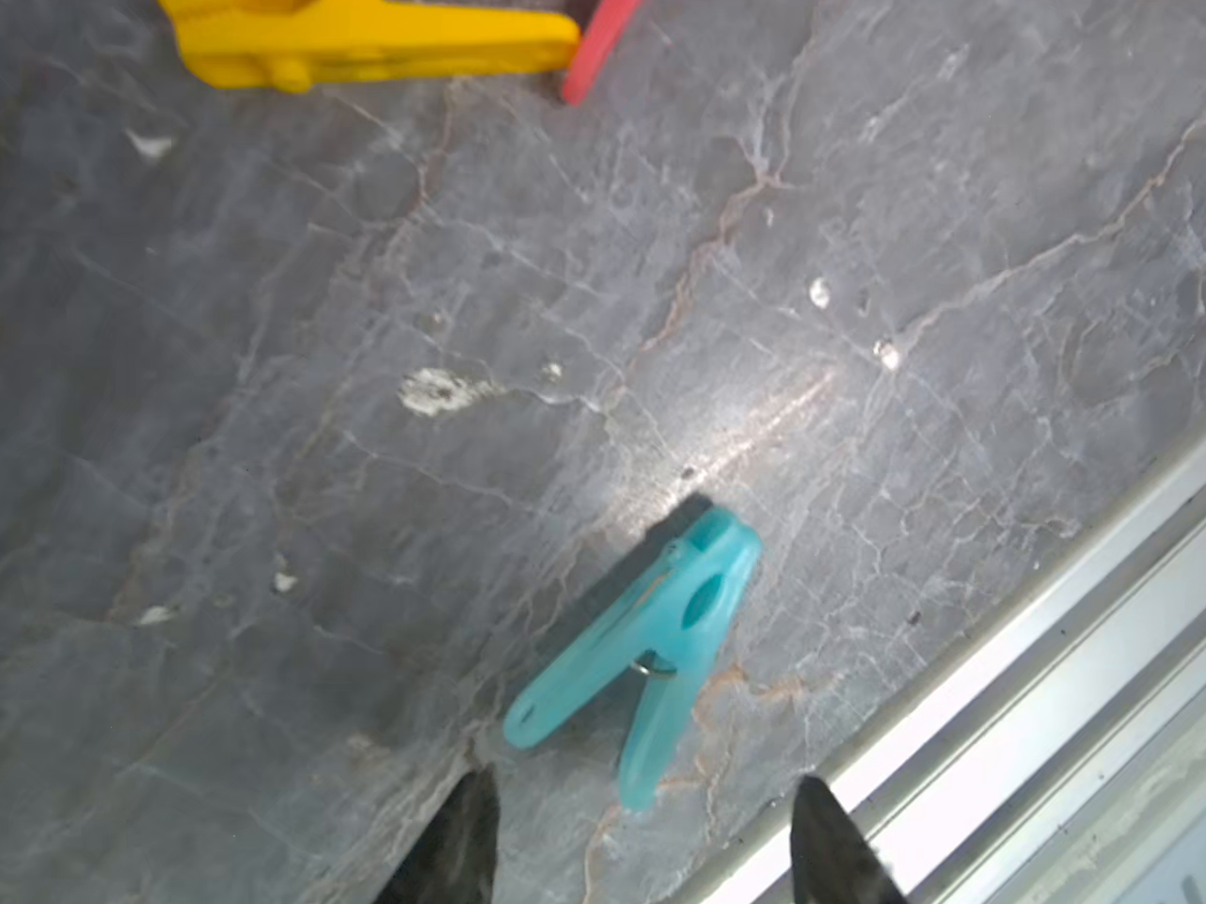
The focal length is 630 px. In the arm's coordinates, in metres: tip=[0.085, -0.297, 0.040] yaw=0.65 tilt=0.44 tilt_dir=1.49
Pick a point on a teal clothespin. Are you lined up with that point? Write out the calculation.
Teal clothespin: at (637, 657)
Spot straight below the gripper: (591, 695)
Offset right in the picture ≈ 0.005 m
Offset up in the picture ≈ 0.012 m
Picture right, in the arm's axes = (cos(yaw), sin(yaw)) = (cos(0.65), sin(0.65)) = (0.796, 0.605)
Picture up, in the arm's axes = (-sin(yaw), cos(yaw)) = (-0.605, 0.796)
Move = offset right × picture right + offset up × picture up = 0.005 × (0.796, 0.605) + 0.012 × (-0.605, 0.796) = (-0.003, 0.013) m
Goal = tip + move = (0.085, -0.297) + (-0.003, 0.013) = (0.082, -0.284) m
Distance to move = √((-0.003)² + 0.013²) = 0.013 m
Lined up (within 0.02 m)? 0.013 < 0.02, so yes
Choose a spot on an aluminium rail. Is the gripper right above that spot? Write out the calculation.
Aluminium rail: at (1089, 667)
Spot straight below the gripper: (591, 695)
Offset right in the picture ≈ 0.126 m
Offset up in the picture ≈ -0.011 m (as if seen from straight overhead; perspective puts the point's pixel above the landing spot)
Picture right, in the arm's axes = (cos(yaw), sin(yaw)) = (cos(0.65), sin(0.65)) = (0.796, 0.605)
Picture up, in the arm's axes = (-sin(yaw), cos(yaw)) = (-0.605, 0.796)
Move = offset right × picture right + offset up × picture up = 0.126 × (0.796, 0.605) + (-0.011) × (-0.605, 0.796) = (0.107, 0.067) m
Goal = tip + move = (0.085, -0.297) + (0.107, 0.067) = (0.192, -0.230) m
Distance to move = √(0.107² + 0.067²) = 0.126 m
Lined up (within 0.02 m)? 0.126 ≥ 0.02, so no
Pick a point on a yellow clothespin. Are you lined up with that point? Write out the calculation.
Yellow clothespin: at (345, 15)
Spot straight below the gripper: (591, 695)
Offset right in the picture ≈ -0.037 m
Offset up in the picture ≈ 0.106 m
Picture right, in the arm's axes = (cos(yaw), sin(yaw)) = (cos(0.65), sin(0.65)) = (0.796, 0.605)
Picture up, in the arm's axes = (-sin(yaw), cos(yaw)) = (-0.605, 0.796)
Move = offset right × picture right + offset up × picture up = -0.037 × (0.796, 0.605) + 0.106 × (-0.605, 0.796) = (-0.094, 0.062) m
Goal = tip + move = (0.085, -0.297) + (-0.094, 0.062) = (-0.009, -0.235) m
Distance to move = √((-0.094)² + 0.062²) = 0.113 m
Lined up (within 0.02 m)? 0.113 ≥ 0.02, so no
